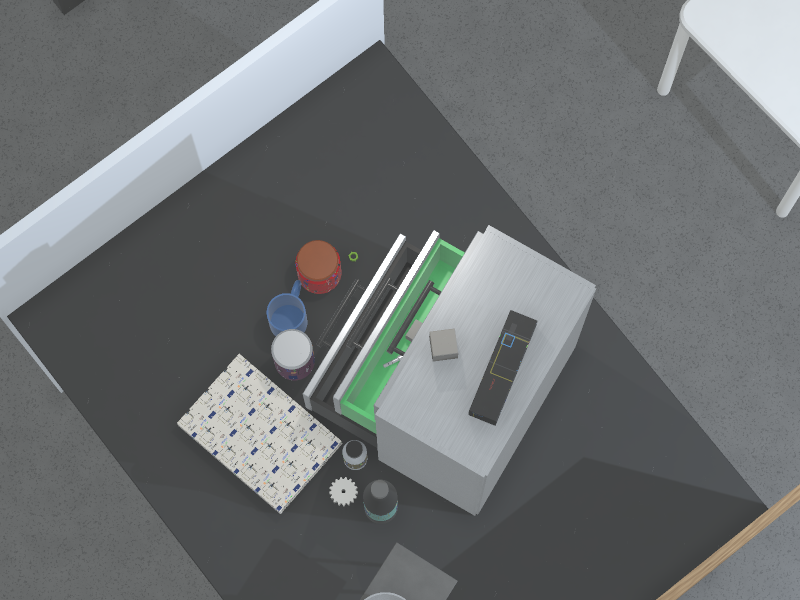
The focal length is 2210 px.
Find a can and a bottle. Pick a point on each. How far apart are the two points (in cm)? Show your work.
Can: pixel (293, 354), depth ≈ 395.0 cm
Bottle: pixel (380, 501), depth ≈ 381.3 cm
Gap in the image plane ≈ 29.5 cm
Depth gap = 395.0 - 381.3 = 13.7 cm
Straight-line distance = √(gap in the image plane² + depth gap²) = √(29.5² + 13.7²) = 32.5 cm
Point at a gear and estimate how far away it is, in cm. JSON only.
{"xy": [340, 488], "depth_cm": 398.9}
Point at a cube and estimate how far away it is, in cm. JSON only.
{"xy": [443, 345], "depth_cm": 355.5}
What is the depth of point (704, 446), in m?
4.02
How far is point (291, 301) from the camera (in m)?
4.05
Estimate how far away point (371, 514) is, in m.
3.90
